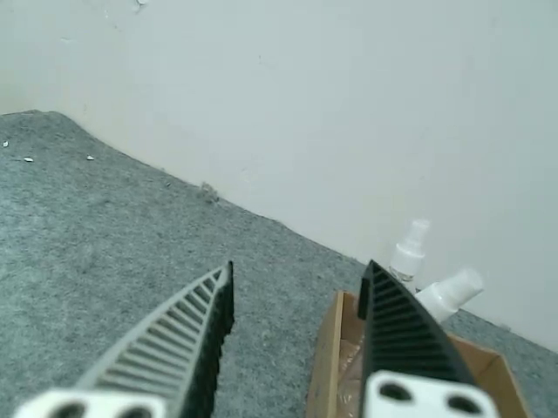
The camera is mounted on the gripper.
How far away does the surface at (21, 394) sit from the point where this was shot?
0.289m

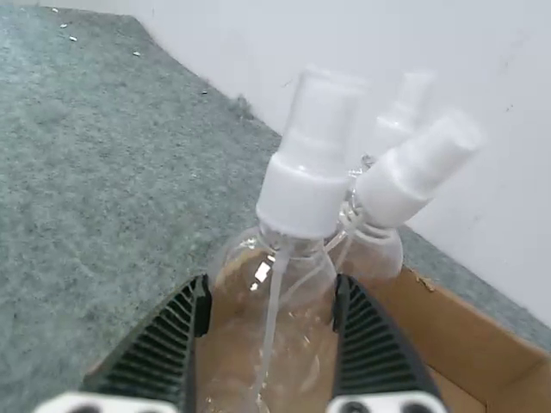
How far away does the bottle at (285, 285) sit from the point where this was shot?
0.123m

